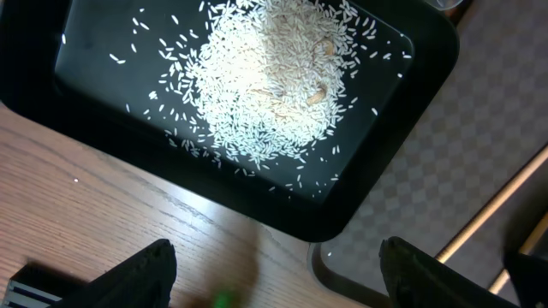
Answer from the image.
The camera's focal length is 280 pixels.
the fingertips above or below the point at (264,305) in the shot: above
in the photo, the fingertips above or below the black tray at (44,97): below
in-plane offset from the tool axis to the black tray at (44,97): 18.0 cm left and 1.8 cm up
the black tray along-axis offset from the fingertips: 14.1 cm
